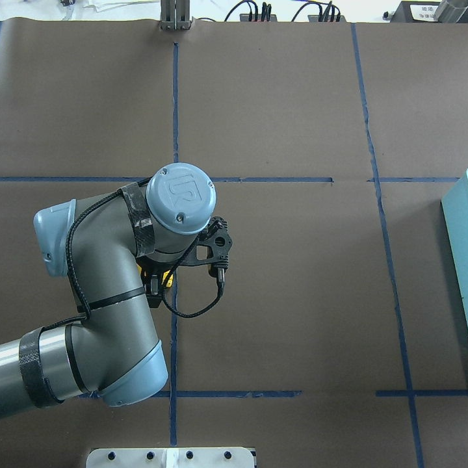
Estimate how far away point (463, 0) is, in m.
1.070
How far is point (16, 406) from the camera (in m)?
0.459
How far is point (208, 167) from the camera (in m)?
0.909
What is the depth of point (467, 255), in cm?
79.1
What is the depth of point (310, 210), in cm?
88.1
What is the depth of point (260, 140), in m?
0.934
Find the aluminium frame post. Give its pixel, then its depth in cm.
(168, 11), 98.7 cm
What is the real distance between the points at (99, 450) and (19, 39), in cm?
86.3
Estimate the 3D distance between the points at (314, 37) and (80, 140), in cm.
57.6
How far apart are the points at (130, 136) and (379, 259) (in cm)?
54.4
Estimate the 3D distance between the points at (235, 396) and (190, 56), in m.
0.713
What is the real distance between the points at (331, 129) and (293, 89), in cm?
12.3
